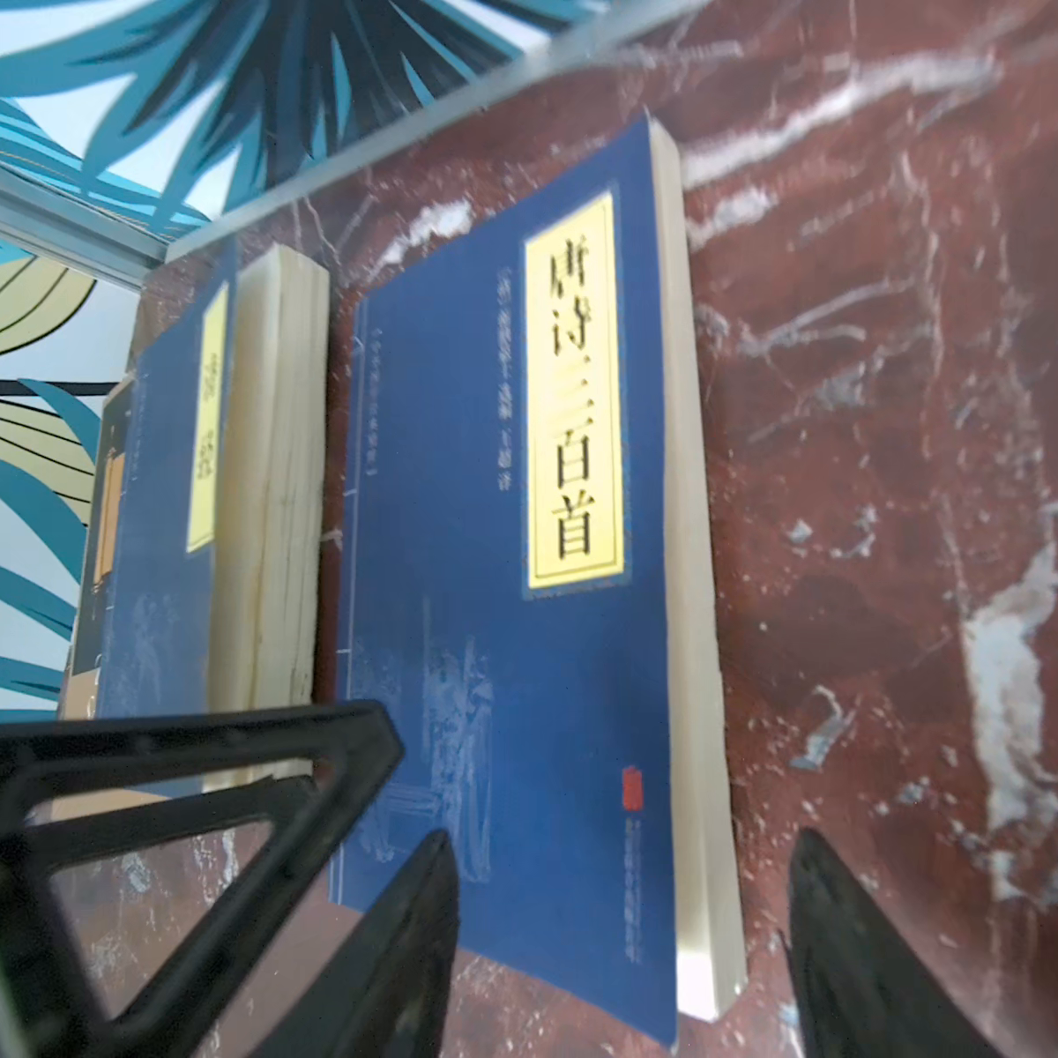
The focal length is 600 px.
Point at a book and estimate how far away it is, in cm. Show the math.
Position in the image: (528, 560)
Endpoints: (481, 224), (541, 977)
Size in pixels = √((541 - 481)² + (977 - 224)²) = 755 px
Physical size ≈ 19.0 cm
Depth = focal length · physical size / size in pixels = 600 · 19.0 / 755 = 15.1 cm
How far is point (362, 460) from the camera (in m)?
0.203
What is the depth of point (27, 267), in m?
0.386
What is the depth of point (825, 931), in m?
0.077
